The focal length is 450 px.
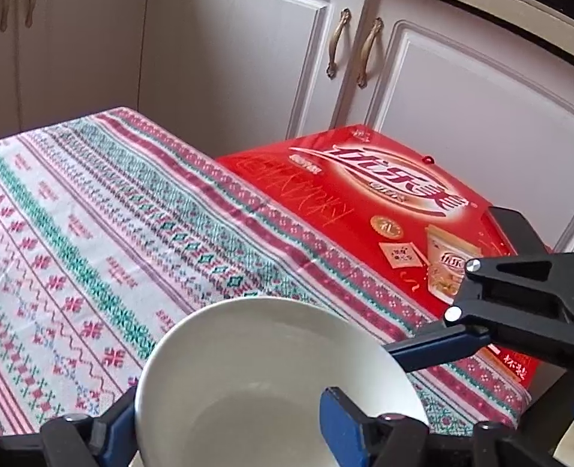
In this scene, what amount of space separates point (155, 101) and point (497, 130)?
0.927 metres

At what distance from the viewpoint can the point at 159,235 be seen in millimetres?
385

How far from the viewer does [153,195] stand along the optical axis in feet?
1.425

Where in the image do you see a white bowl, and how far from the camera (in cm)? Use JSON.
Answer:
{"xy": [243, 367], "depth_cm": 17.8}

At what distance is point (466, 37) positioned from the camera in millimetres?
673

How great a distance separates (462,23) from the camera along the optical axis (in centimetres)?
66.6

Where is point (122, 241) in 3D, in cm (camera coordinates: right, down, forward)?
(-14.1, 0.5, 36.7)

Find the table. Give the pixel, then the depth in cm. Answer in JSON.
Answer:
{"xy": [63, 247], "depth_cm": 34.3}

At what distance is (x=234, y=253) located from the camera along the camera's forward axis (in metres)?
0.390

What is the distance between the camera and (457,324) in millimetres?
181

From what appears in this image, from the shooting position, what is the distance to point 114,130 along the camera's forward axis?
20.73 inches

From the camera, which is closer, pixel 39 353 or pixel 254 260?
pixel 39 353

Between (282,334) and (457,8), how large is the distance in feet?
2.312

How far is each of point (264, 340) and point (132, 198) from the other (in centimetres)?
28.7

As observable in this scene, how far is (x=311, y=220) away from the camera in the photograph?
0.480m

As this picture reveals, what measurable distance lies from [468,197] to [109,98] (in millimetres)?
997

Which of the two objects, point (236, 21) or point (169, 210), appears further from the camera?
point (236, 21)

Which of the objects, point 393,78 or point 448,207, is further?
point 393,78

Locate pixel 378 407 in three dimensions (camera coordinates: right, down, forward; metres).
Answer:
(0.039, 0.071, 0.173)
